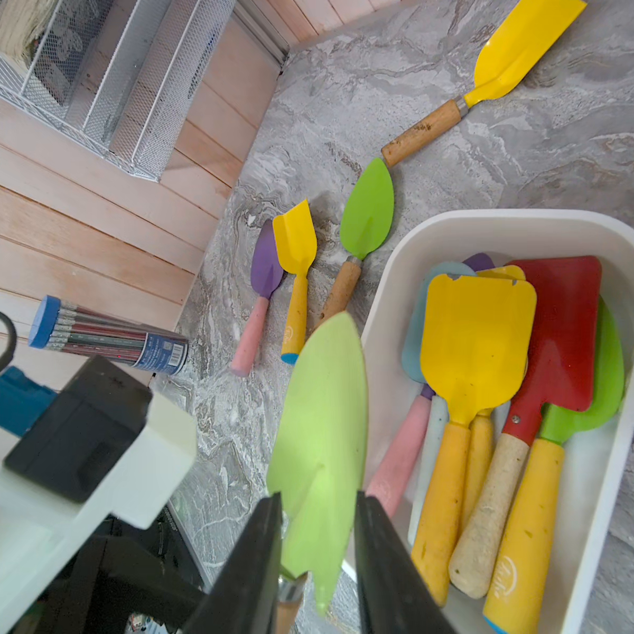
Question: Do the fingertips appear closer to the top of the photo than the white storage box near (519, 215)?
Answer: No.

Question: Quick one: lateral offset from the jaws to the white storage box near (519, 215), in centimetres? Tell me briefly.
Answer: 12.4 cm to the right, roughly.

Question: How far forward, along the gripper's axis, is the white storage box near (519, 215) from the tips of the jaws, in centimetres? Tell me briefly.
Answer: 16.5 cm along the approach axis.

